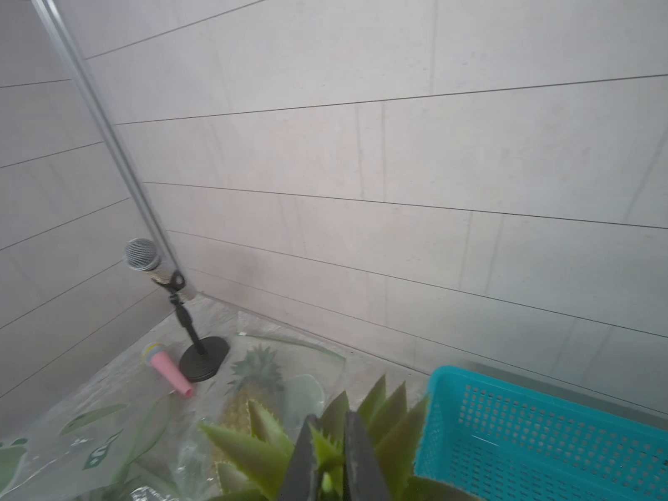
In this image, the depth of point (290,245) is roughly 57.9 cm.
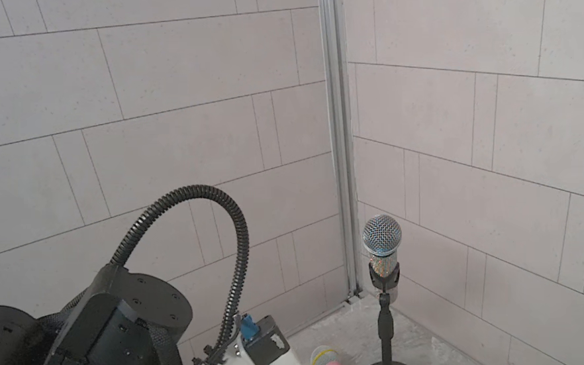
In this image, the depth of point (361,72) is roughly 83.0 cm.
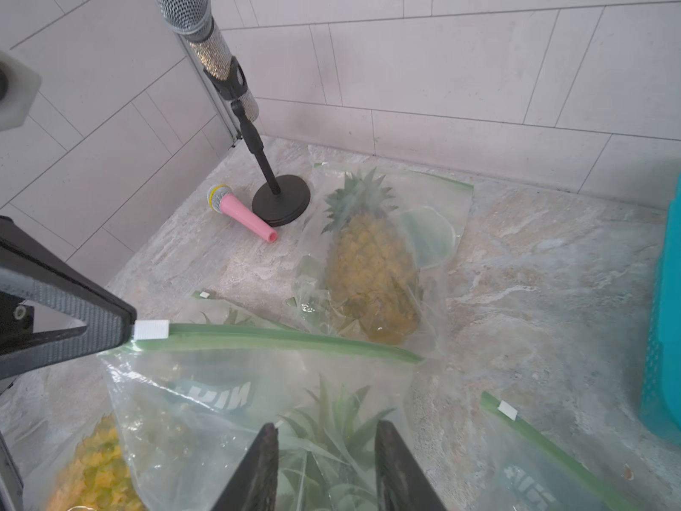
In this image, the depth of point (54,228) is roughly 52.4 cm.
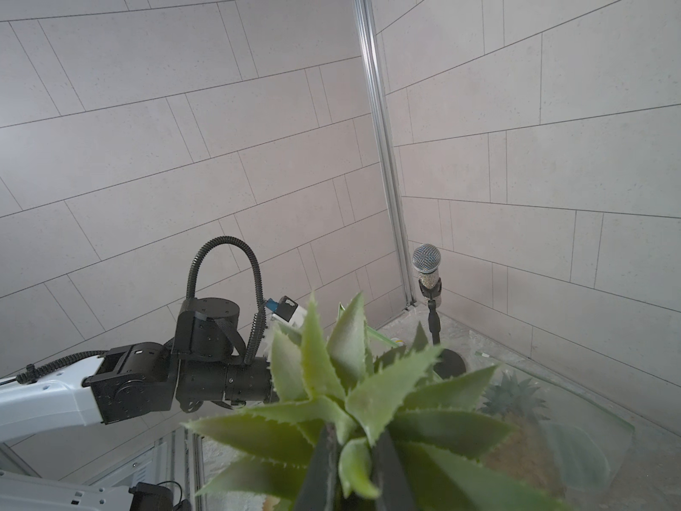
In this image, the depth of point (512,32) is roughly 45.0 cm.
